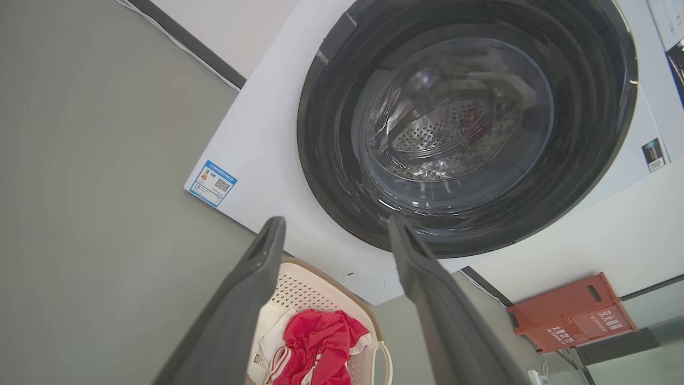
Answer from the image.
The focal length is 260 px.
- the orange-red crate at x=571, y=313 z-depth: 1.22 m
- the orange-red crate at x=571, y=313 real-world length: 0.48 m
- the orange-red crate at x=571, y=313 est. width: 0.29 m
